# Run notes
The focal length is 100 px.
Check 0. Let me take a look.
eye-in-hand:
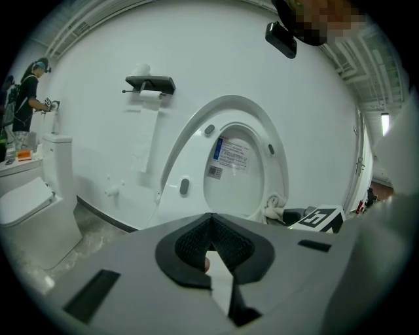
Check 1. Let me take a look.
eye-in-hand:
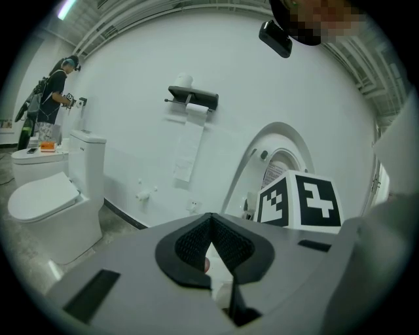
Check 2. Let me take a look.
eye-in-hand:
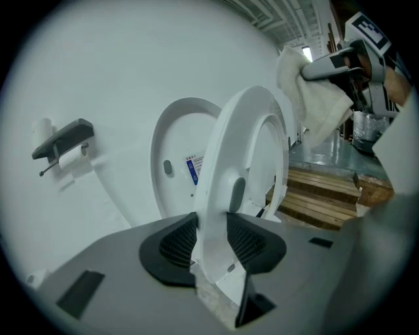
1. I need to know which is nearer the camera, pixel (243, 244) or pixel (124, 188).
Pixel (243, 244).
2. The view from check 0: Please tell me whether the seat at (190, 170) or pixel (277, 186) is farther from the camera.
Pixel (277, 186).
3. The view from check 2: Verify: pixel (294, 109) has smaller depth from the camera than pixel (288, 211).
Nope.
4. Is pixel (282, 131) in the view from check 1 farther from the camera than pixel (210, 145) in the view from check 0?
Yep.
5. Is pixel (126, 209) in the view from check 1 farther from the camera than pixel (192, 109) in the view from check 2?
Yep.
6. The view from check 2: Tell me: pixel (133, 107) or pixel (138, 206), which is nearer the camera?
Pixel (133, 107).
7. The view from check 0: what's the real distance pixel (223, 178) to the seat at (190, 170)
Approximately 13.8 centimeters.
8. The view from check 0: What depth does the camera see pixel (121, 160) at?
Approximately 49.6 centimeters.
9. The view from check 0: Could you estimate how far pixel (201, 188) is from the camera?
Approximately 24.8 centimeters.
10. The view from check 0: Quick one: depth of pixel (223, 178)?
Approximately 34.3 centimeters.
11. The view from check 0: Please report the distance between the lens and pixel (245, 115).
Approximately 36.7 centimeters.
